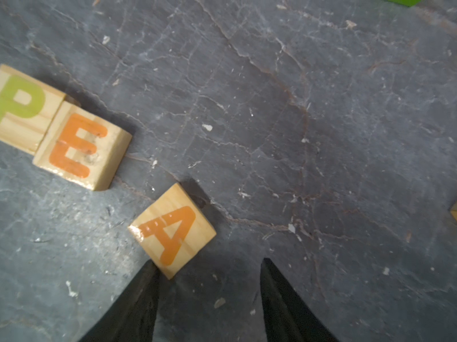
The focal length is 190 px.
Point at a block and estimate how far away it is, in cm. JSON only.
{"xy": [173, 230], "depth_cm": 8.9}
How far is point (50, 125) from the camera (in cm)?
8.6
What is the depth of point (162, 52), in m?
0.108
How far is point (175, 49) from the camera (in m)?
0.109
